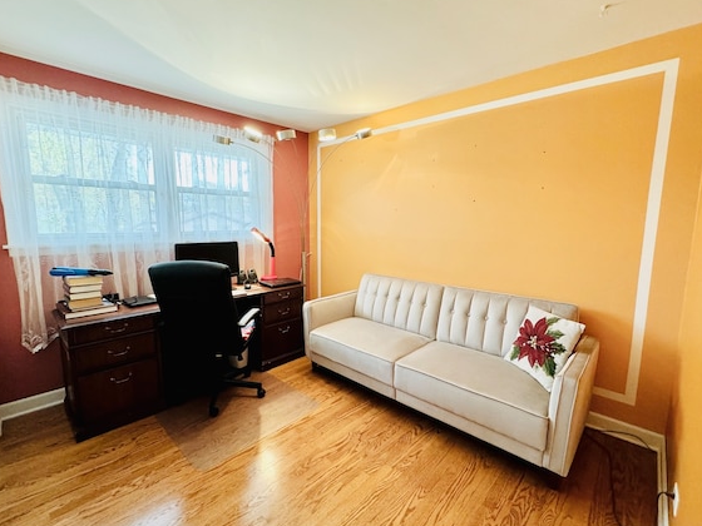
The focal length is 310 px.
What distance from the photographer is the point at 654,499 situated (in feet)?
4.98

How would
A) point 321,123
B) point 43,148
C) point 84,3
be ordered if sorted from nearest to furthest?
point 84,3 → point 43,148 → point 321,123

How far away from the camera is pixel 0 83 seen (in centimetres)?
197

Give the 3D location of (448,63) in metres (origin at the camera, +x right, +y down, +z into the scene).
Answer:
(0.66, -1.34, 2.06)

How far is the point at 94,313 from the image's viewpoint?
6.84ft

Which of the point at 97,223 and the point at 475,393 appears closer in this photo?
the point at 475,393

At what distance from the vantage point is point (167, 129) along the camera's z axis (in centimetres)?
263

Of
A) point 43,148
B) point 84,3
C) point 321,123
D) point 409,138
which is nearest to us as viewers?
point 84,3

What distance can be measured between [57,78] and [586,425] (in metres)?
4.36

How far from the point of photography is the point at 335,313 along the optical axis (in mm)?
2928

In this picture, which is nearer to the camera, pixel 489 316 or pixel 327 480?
pixel 327 480

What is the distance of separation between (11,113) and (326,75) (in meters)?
2.04

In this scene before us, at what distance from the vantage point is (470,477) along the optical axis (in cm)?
169

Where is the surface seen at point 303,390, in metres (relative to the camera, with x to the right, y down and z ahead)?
(-0.38, 1.04, 2.56)

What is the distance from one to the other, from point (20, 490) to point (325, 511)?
61.2 inches

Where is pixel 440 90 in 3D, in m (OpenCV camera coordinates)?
(0.74, -1.42, 2.52)

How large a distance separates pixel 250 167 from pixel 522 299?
2.76 m

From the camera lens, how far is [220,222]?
3020mm

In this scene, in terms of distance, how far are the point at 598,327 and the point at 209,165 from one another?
334 centimetres

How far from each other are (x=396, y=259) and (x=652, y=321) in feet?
6.15

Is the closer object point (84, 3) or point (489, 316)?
point (84, 3)

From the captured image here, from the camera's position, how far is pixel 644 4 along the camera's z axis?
4.83ft

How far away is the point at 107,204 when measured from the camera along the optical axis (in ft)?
7.80
